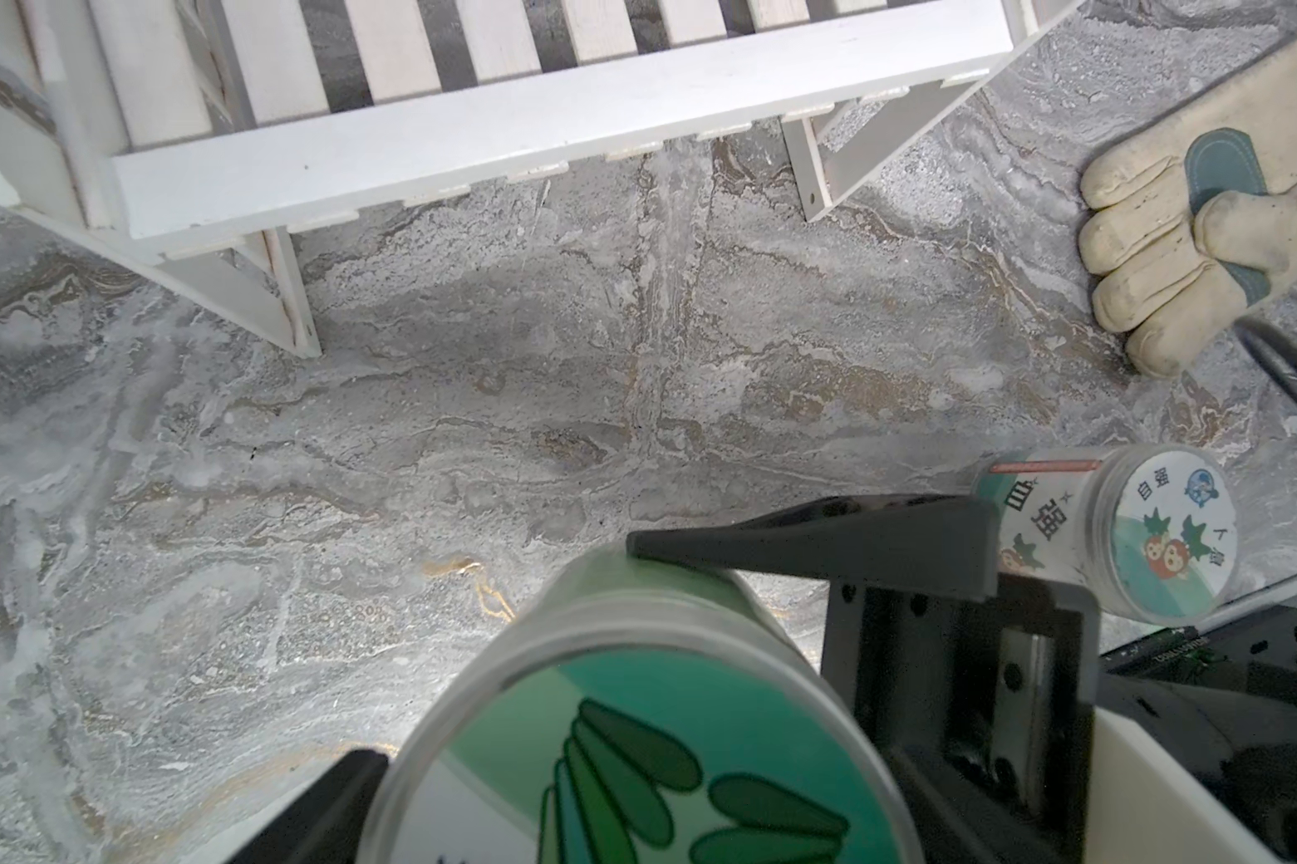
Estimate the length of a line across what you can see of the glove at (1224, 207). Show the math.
Actual size ≈ 13.6 cm
Opposite edges: (1169, 115), (1276, 295)
Size in the image = √((1276 - 1169)² + (295 - 115)²) = 209 px
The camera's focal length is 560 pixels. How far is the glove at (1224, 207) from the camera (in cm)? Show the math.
Depth = focal length × actual size / size in the image = 560 × 13.6 / 209 = 36.4 cm
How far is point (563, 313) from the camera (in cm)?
30.0
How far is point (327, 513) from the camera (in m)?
0.28
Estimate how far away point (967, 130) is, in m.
0.35
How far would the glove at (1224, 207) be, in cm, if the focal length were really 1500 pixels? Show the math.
Depth = focal length × actual size / size in the image = 1500 × 13.6 / 209 = 97.6 cm
